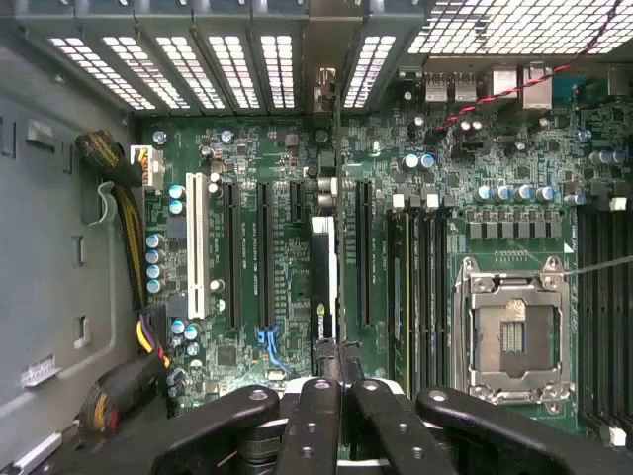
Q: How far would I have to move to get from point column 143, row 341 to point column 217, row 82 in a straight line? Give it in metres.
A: roughly 0.139 metres
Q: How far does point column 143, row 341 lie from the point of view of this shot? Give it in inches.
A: roughly 8.1 inches
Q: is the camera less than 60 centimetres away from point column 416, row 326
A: yes
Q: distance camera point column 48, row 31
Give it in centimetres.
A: roughly 13.9 centimetres
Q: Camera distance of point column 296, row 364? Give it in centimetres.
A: roughly 24.3 centimetres
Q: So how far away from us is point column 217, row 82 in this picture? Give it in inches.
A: roughly 7.5 inches
